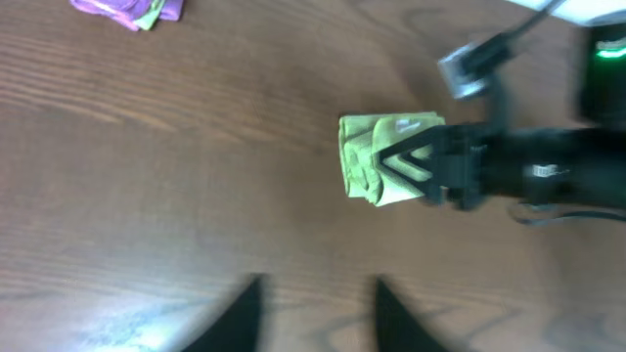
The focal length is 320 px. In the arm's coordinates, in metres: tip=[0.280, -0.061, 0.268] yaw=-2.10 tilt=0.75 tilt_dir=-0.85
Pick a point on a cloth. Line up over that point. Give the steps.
Cloth: pixel (370, 132)
Going straight down, the gripper lands at: (241, 264)
Gap right in the image: about 0.140 m
Gap up in the image: about 0.157 m
Image right, in the arm's axes = (cos(yaw), sin(yaw)) = (cos(-2.10), sin(-2.10)) = (-0.505, -0.863)
Image up, in the arm's axes = (-sin(yaw), cos(yaw)) = (0.863, -0.505)
Move = gap right * image right + gap up * image up = 0.140 * (-0.505, -0.863) + 0.157 * (0.863, -0.505) = (0.065, -0.200) m
Target = tip + move = (0.280, -0.061) + (0.065, -0.200) = (0.345, -0.261) m
Length of the move = sqrt(0.065^2 + (-0.200)^2) = 0.210 m
Lined up already (within 0.02 m)? 0.210 >= 0.02, so no
